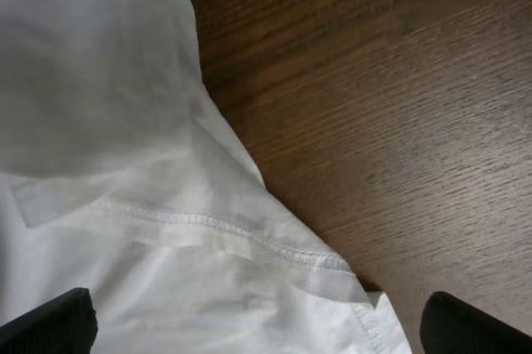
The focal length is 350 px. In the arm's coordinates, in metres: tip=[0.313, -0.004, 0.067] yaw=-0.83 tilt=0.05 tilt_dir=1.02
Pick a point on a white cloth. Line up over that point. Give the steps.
White cloth: at (142, 219)
Where the gripper would land: (260, 193)
Gap right in the image: about -0.057 m
Gap up in the image: about -0.014 m
Image right, in the arm's axes = (cos(yaw), sin(yaw)) = (cos(-0.83), sin(-0.83)) = (0.675, -0.738)
Image up, in the arm's axes = (-sin(yaw), cos(yaw)) = (0.738, 0.675)
Move = gap right * image right + gap up * image up = -0.057 * (0.675, -0.738) + (-0.014) * (0.738, 0.675) = (-0.049, 0.033) m
Goal = tip + move = (0.313, -0.004) + (-0.049, 0.033) = (0.264, 0.029) m
Distance to move = sqrt((-0.049)^2 + 0.033^2) = 0.059 m
Lined up before moving (within 0.02 m)? 0.059 >= 0.02, so no
